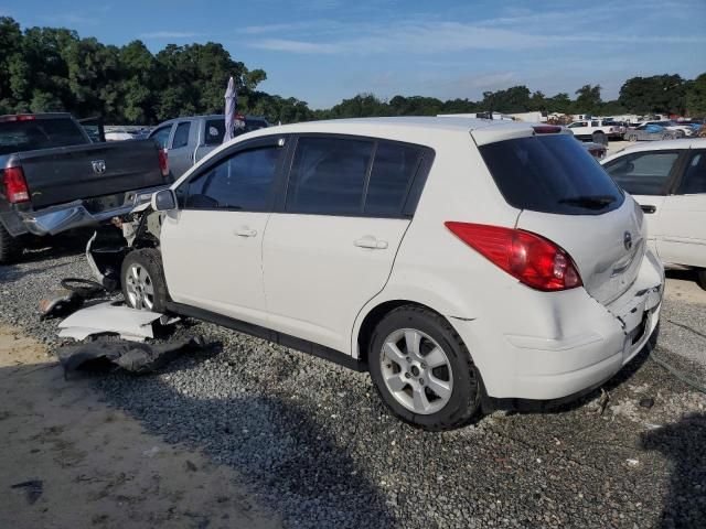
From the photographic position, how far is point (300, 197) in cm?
368

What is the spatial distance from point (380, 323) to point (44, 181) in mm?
5417

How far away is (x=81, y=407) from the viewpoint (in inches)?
146

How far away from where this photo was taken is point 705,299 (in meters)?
5.68

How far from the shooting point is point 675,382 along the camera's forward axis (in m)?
3.79

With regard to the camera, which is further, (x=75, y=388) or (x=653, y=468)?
(x=75, y=388)

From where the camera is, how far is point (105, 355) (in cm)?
407

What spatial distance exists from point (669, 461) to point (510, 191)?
1625 mm

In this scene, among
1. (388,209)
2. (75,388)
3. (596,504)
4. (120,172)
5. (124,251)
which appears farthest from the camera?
(120,172)

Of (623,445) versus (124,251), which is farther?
(124,251)

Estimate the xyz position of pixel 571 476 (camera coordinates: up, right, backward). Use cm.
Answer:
(-107, 110, -287)

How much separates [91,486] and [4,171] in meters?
5.15

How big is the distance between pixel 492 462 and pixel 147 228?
3706 mm

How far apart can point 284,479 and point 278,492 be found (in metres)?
0.10

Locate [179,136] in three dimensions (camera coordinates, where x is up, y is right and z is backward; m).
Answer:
(2.79, -3.77, -12.38)

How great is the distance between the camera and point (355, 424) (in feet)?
11.2

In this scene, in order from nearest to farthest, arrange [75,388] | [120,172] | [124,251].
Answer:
[75,388] → [124,251] → [120,172]

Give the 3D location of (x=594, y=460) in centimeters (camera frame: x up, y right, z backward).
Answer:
(-103, 127, -300)

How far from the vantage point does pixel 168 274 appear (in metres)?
4.68

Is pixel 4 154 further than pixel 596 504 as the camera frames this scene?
Yes

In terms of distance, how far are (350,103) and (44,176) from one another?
53.9 metres

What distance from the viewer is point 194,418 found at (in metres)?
3.53

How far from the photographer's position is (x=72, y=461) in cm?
311
